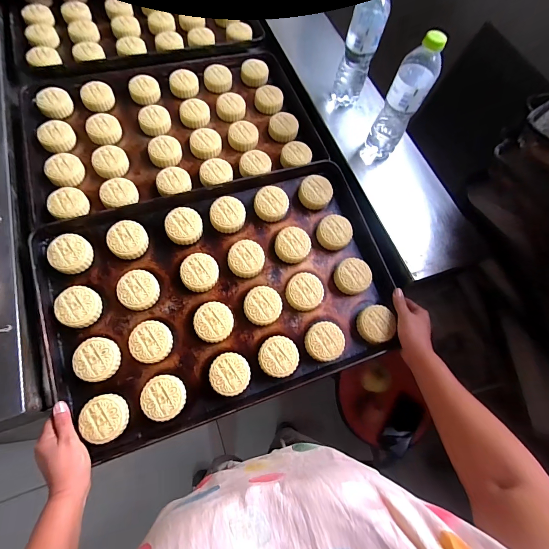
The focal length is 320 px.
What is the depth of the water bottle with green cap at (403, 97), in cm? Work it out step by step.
Endpoints: (443, 31), (363, 162)
True size ≈ 28.4 cm
Size in pixels = √((443 - 363)² + (162 - 31)²) = 153 px
Depth = focal length · true size / size in pixels = 320 · 28.4 / 153 = 59.4 cm
